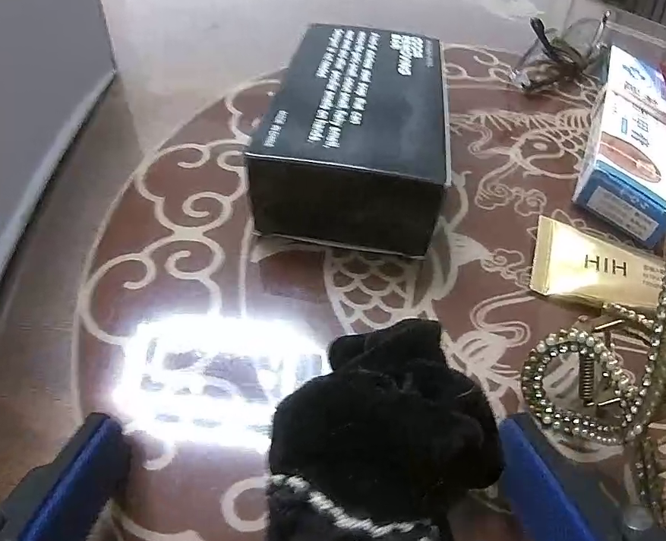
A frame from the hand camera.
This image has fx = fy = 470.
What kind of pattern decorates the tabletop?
Pale swirls and scaly fish

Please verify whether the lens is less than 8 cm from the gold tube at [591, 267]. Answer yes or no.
no

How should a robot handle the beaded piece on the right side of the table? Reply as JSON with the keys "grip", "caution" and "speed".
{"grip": "light pinch on a sturdy part", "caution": "avoid pulling or snagging the beads", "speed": "slow"}

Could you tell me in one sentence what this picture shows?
A gripper is poised over a shiny brown table with pale decorative designs, where a black fabric item with a sparkly trim, a black box, a gold tube, a blue-and-white carton, beaded jewelry and a pair of glasses are laid out.

